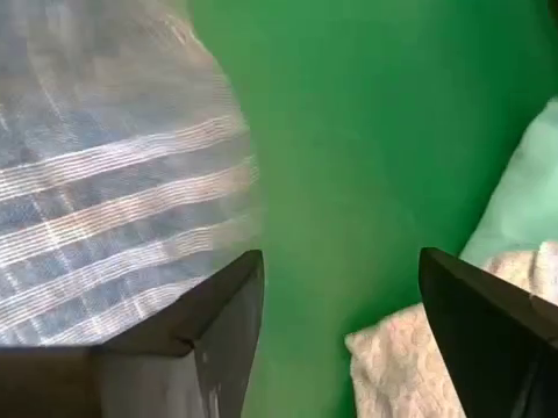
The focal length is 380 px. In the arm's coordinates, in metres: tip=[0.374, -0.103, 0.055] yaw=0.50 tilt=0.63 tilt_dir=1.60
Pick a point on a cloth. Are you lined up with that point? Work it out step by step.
Cloth: at (45, 214)
Going straight down, the gripper lands at: (287, 277)
Offset right in the image ≈ -0.093 m
Offset up in the image ≈ 0.021 m
Image right, in the arm's axes = (cos(yaw), sin(yaw)) = (cos(0.50), sin(0.50)) = (0.878, 0.479)
Image up, in the arm's axes = (-sin(yaw), cos(yaw)) = (-0.479, 0.878)
Move = offset right × image right + offset up × image up = -0.093 × (0.878, 0.479) + 0.021 × (-0.479, 0.878) = (-0.092, -0.026) m
Goal = tip + move = (0.374, -0.103) + (-0.092, -0.026) = (0.282, -0.129) m
Distance to move = √((-0.092)² + (-0.026)²) = 0.096 m
Lined up (within 0.02 m)? 0.096 ≥ 0.02, so no
